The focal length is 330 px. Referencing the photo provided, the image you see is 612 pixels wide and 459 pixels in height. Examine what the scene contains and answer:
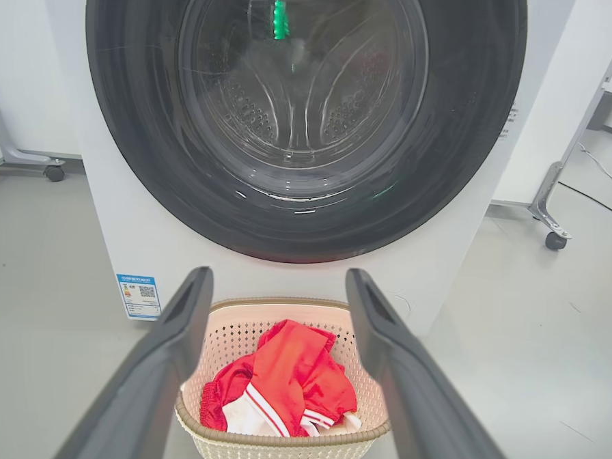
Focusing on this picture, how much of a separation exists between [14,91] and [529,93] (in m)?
1.19

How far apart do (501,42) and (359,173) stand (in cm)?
21.0

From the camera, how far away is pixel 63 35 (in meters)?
0.39

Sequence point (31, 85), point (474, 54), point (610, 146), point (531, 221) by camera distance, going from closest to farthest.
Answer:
point (474, 54)
point (31, 85)
point (531, 221)
point (610, 146)

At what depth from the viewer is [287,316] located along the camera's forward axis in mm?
532

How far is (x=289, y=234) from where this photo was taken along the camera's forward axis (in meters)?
0.50

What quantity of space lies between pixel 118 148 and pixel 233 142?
0.528ft

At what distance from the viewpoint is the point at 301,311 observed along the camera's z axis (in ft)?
1.76

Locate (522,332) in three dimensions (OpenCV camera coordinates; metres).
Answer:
(0.487, 0.233, 0.761)

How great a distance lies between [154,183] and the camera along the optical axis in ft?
1.54

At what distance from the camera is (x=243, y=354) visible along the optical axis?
538 millimetres

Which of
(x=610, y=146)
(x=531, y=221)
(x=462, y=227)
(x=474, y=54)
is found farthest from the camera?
(x=610, y=146)

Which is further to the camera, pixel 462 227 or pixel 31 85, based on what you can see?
pixel 31 85

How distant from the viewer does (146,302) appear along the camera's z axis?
0.59 metres

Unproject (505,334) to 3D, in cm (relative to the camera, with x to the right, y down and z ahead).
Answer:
(44.3, 23.3, 75.0)

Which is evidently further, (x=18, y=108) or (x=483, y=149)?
(x=18, y=108)

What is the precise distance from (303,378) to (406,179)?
313 mm

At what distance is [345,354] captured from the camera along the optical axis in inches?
20.13

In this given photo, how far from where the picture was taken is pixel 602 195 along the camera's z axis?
158.9 cm

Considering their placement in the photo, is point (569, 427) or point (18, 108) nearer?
point (569, 427)

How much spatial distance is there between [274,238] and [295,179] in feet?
0.30

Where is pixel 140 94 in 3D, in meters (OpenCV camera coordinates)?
(-0.208, -0.170, 0.414)

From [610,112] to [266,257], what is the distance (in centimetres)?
334.0
